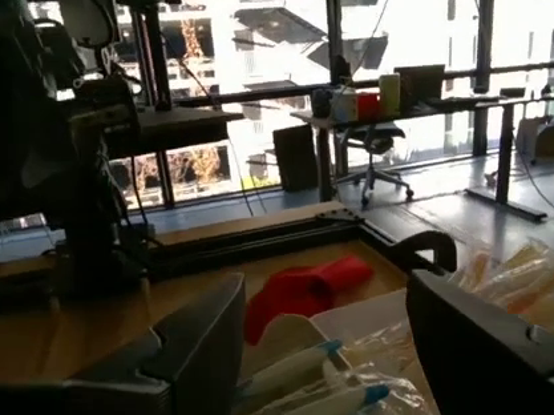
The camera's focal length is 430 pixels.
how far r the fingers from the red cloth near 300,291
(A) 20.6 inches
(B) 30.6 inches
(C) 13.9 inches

(C) 13.9 inches

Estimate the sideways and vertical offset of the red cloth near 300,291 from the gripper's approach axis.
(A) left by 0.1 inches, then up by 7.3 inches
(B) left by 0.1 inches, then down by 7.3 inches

(B) left by 0.1 inches, then down by 7.3 inches

